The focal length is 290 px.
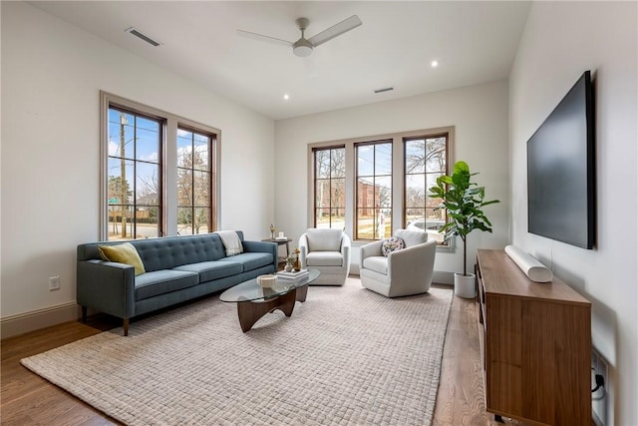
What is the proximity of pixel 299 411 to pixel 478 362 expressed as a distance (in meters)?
1.43

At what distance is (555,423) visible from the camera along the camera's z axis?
4.46ft

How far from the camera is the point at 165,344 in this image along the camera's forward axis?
2.40 m

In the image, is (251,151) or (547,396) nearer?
(547,396)

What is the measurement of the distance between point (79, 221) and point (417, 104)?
4845 millimetres

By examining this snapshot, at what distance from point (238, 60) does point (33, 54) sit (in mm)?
1955

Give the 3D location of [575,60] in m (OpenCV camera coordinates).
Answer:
(1.53, -0.91, 1.70)

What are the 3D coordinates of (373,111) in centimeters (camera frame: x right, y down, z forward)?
(96, -180, 504)

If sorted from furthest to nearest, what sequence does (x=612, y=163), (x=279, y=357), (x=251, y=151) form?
(x=251, y=151), (x=279, y=357), (x=612, y=163)

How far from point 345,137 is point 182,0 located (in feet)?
10.7

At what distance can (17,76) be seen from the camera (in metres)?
2.57

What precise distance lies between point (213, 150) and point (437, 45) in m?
3.54

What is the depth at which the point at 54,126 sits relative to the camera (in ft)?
9.23

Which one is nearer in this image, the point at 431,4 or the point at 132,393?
the point at 132,393

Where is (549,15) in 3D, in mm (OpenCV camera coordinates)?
(1740, -1489, 2150)

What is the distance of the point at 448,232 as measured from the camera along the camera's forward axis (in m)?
3.94

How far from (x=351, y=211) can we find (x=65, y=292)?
13.3 ft

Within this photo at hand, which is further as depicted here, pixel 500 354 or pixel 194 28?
pixel 194 28

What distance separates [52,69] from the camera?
280cm

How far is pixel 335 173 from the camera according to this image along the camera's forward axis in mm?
5488

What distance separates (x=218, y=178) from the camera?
15.4ft

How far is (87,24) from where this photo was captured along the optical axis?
2.92 meters

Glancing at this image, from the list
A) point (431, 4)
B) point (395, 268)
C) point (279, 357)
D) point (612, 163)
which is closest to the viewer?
point (612, 163)
